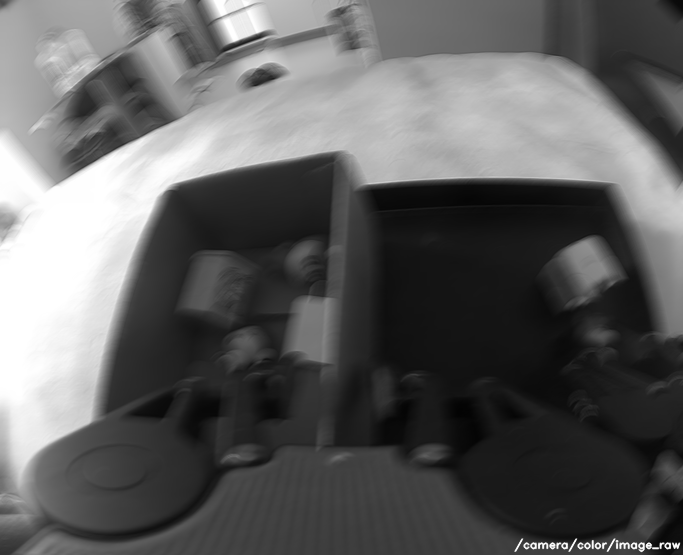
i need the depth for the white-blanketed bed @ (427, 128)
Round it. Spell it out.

thirty-seven centimetres

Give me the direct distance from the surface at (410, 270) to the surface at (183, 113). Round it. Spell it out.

one hundred eighty-eight centimetres

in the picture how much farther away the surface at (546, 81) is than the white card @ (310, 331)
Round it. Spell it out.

fourteen centimetres

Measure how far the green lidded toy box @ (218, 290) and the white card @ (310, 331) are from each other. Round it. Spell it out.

seven centimetres

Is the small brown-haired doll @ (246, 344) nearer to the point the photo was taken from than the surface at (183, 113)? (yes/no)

yes

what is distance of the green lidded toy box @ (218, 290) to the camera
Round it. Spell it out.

twenty-three centimetres

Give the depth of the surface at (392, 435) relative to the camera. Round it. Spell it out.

nineteen centimetres

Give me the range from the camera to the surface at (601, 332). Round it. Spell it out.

seventeen centimetres

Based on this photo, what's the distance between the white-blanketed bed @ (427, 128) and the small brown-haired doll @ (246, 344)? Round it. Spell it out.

thirty-four centimetres

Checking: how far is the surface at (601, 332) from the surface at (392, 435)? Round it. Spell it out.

seventeen centimetres

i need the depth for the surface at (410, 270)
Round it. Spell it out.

twenty-six centimetres

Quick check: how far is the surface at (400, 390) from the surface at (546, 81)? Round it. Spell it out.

fifty-seven centimetres

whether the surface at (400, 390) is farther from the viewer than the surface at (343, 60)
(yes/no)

no

